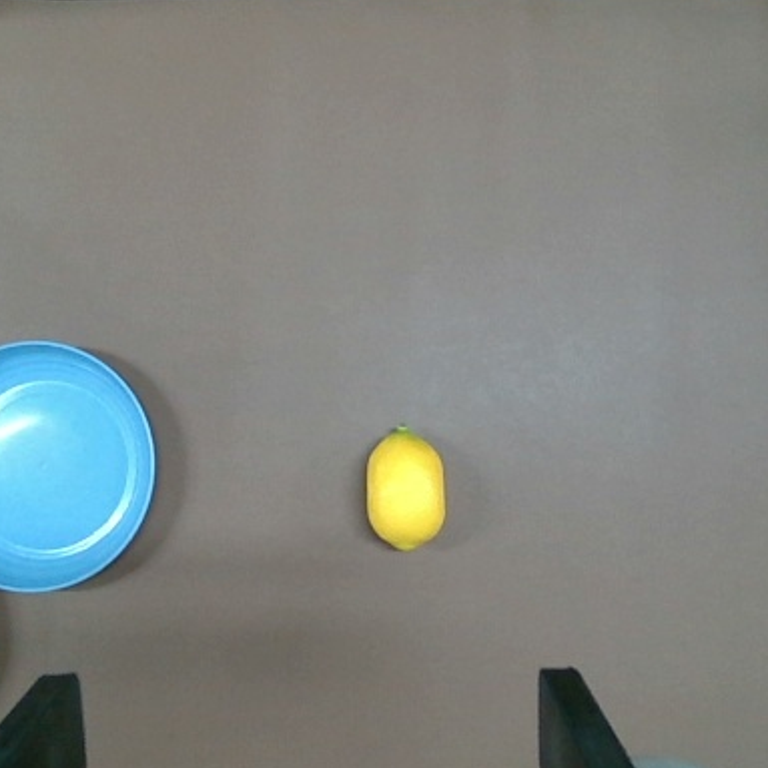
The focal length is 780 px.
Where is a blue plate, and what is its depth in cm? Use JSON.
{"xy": [35, 466], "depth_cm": 62.2}
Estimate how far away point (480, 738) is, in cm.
60.0
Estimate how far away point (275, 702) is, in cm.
61.0
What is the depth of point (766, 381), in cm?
60.5
